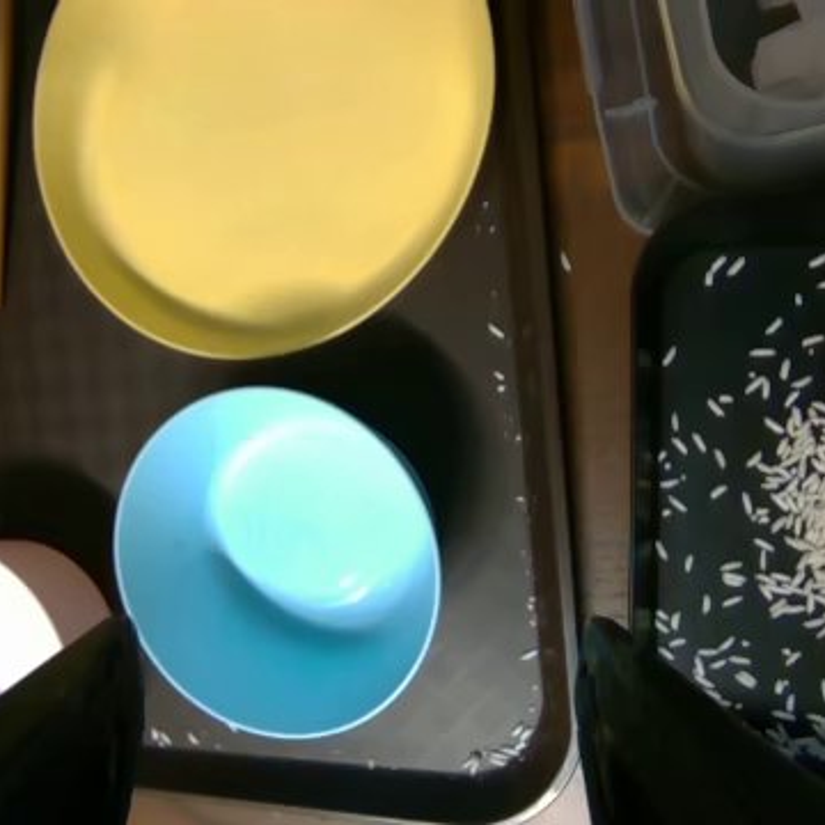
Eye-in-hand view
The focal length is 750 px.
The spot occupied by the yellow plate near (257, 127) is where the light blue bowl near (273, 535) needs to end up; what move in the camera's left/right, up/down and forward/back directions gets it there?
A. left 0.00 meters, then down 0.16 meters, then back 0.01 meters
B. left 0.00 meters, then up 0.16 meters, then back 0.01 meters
B. left 0.00 meters, then up 0.16 meters, then back 0.01 meters
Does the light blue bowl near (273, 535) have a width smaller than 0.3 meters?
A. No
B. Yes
B. Yes
